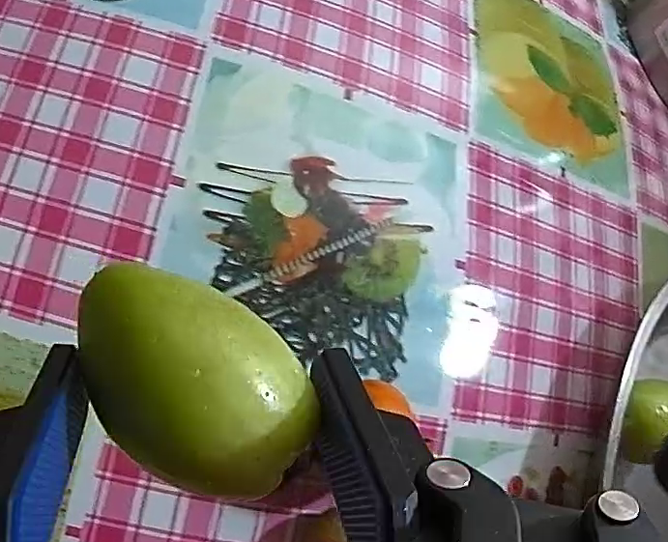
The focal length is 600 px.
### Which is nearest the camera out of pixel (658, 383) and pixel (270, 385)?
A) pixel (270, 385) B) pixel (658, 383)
A

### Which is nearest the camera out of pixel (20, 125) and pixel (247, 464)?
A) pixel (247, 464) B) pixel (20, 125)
A

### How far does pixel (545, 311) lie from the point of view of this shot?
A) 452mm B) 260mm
B

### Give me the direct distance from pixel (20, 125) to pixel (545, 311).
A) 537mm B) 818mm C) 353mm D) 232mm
D

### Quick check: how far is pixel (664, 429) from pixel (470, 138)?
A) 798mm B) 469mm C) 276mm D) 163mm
D

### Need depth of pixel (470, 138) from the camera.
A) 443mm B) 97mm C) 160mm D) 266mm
D

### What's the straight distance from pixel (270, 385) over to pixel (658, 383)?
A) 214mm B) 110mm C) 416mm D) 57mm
A

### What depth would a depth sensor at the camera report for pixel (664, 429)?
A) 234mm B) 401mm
A

